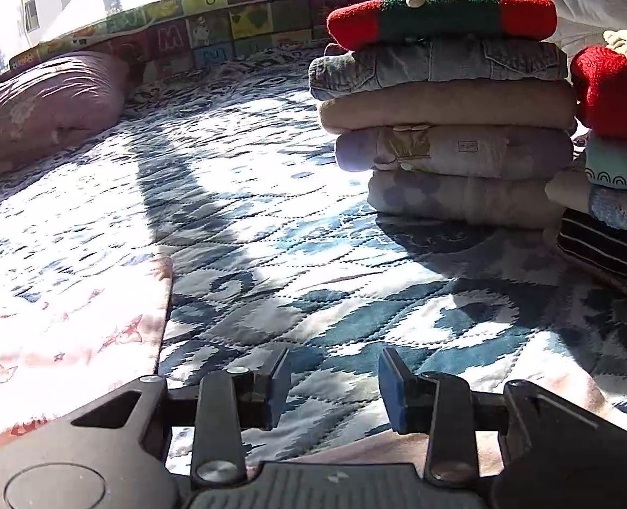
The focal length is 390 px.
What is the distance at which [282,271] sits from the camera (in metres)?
0.32

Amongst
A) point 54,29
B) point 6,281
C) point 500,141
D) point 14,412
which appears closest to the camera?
point 14,412

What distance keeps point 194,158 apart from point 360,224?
377 millimetres

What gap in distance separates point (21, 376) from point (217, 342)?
0.595ft

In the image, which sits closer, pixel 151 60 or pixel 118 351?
pixel 118 351

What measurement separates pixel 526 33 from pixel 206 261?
1.106ft

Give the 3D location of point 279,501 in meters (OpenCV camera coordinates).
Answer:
(-0.005, 0.036, 0.050)

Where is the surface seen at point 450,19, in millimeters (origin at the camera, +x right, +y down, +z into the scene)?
(103, -182, 256)

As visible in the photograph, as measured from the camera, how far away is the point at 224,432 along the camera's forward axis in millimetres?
69

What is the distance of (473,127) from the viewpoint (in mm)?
308

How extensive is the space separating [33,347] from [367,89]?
37.0 centimetres

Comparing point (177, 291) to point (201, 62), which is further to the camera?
point (201, 62)

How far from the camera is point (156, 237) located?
1.330 feet

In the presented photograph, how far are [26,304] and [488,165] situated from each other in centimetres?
46.8

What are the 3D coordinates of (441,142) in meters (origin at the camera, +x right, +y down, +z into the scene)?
(0.109, -0.096, 0.320)

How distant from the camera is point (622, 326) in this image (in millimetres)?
205

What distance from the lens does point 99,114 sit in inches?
41.58

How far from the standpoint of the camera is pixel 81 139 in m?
1.03

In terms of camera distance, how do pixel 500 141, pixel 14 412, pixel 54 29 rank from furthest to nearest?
pixel 54 29 → pixel 500 141 → pixel 14 412

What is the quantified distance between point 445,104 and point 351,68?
0.09m

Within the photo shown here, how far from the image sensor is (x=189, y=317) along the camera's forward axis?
0.29 m

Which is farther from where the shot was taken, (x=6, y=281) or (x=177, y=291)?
(x=6, y=281)

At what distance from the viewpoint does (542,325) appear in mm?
224
